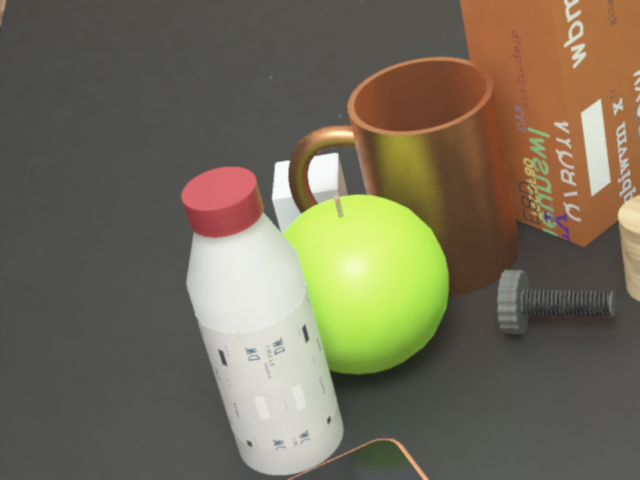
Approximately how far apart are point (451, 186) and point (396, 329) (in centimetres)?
7.8

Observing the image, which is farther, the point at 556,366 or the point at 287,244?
the point at 556,366

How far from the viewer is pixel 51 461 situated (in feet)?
2.321

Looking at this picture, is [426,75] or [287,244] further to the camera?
[426,75]

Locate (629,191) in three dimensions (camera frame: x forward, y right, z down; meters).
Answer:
(0.765, 0.151, -0.024)

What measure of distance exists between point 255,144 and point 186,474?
10.53 inches

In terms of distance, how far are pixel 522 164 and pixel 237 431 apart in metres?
0.199

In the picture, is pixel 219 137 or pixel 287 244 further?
pixel 219 137

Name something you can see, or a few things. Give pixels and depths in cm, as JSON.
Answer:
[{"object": "mug", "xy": [430, 162], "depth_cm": 70.2}, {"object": "bolt", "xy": [544, 302], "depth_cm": 70.0}]

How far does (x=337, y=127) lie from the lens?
0.734 metres

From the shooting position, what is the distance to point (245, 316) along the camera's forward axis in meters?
0.620

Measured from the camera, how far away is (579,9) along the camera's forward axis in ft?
2.277

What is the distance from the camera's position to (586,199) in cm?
74.3

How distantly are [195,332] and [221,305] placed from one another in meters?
0.149

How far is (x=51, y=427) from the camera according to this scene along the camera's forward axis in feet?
2.386

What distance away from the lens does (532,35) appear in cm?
70.1

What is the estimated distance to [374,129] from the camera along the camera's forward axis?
70.4 centimetres

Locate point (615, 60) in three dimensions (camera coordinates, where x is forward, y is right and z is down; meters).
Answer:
(0.724, 0.137, -0.083)
